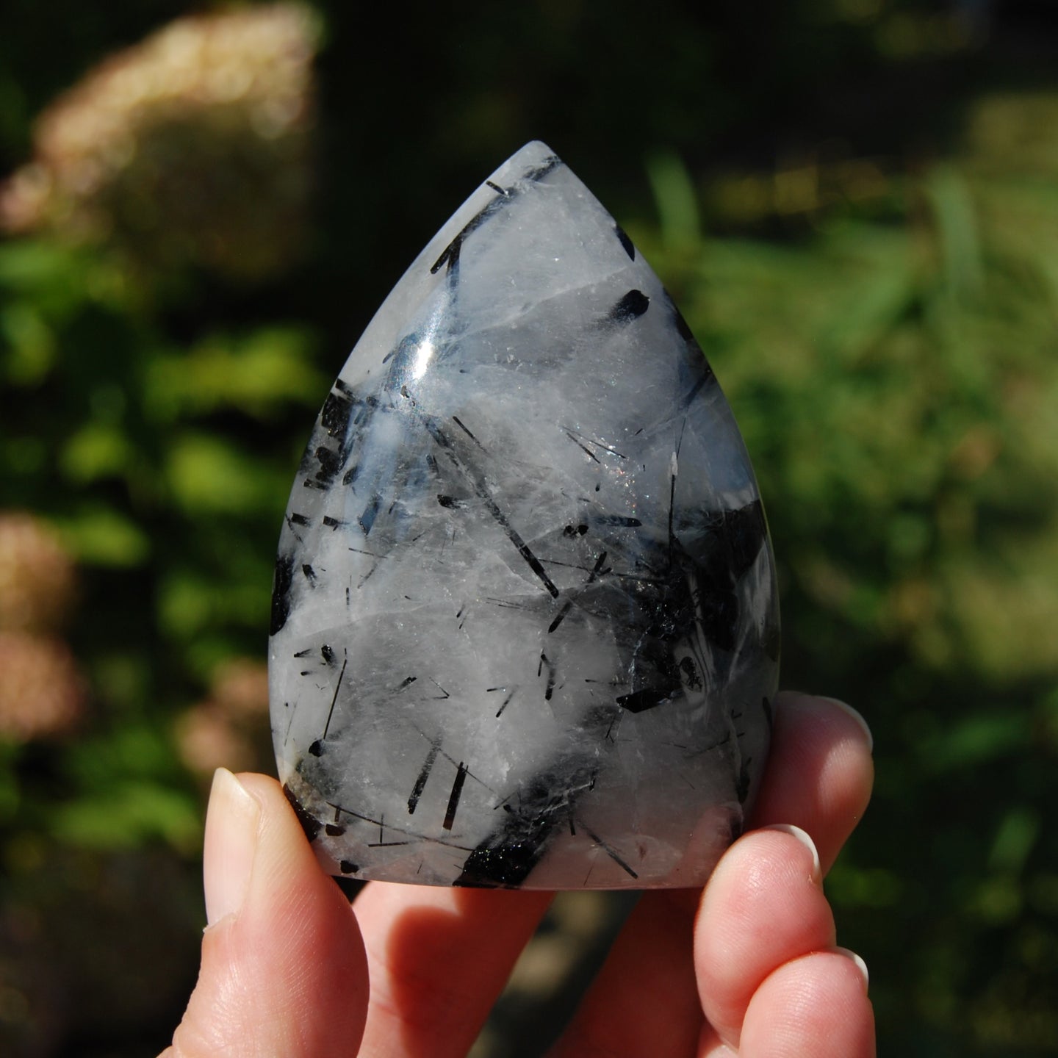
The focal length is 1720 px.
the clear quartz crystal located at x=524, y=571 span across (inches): 1.8
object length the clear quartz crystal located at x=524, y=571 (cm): 7.0
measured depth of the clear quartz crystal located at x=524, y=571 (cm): 16.0
